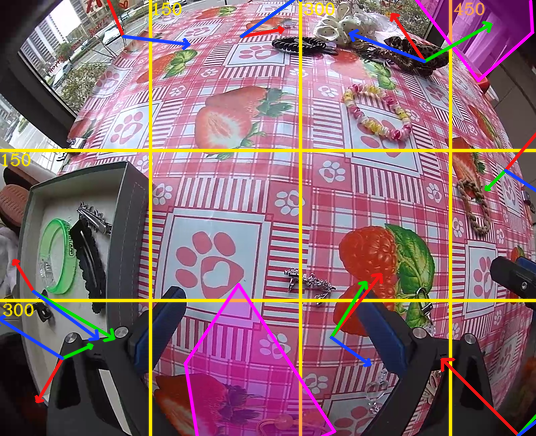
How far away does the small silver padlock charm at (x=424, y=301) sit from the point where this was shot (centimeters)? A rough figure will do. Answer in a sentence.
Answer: From the viewpoint of this photo, the small silver padlock charm at (x=424, y=301) is 12 centimeters away.
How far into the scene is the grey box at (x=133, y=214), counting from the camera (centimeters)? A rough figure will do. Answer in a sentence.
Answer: Relative to the camera, the grey box at (x=133, y=214) sits at a depth of 12 centimeters.
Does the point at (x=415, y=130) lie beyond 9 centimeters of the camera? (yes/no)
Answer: yes
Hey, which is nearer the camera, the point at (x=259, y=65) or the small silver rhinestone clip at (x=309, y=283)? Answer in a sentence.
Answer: The nearer to the camera, of the point at (x=259, y=65) and the small silver rhinestone clip at (x=309, y=283), is the small silver rhinestone clip at (x=309, y=283).
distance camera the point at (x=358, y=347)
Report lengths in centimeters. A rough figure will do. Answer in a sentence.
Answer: The camera sees the point at (x=358, y=347) at a depth of 11 centimeters.
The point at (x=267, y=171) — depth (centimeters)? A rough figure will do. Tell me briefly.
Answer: The camera depth at the point at (x=267, y=171) is 14 centimeters.
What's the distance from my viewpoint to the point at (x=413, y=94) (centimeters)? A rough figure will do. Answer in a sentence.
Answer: Seen from the camera, the point at (x=413, y=94) lies at a depth of 17 centimeters.
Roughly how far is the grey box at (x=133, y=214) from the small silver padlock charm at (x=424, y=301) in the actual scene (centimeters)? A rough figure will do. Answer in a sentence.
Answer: In the real scene, the grey box at (x=133, y=214) and the small silver padlock charm at (x=424, y=301) are separated by 22 centimeters, point to point.
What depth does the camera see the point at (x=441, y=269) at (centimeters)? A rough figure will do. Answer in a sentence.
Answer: Relative to the camera, the point at (x=441, y=269) sits at a depth of 12 centimeters.
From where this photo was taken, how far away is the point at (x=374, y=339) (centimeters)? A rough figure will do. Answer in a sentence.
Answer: The distance from the camera to the point at (x=374, y=339) is 8 centimeters.
